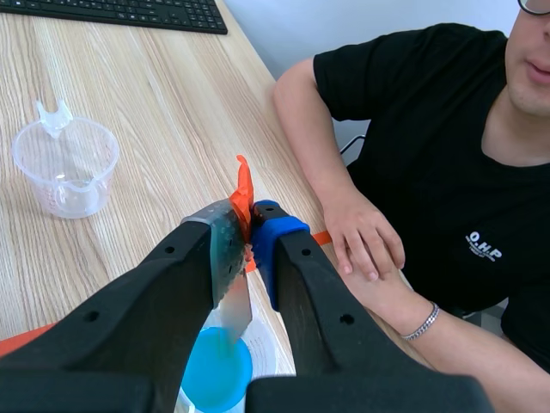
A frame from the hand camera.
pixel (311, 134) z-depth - 54.9 cm.
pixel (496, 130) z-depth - 45.1 cm.
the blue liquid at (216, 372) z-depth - 34.3 cm.
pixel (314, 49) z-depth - 83.4 cm.
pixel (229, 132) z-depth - 55.9 cm.
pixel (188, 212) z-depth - 45.0 cm.
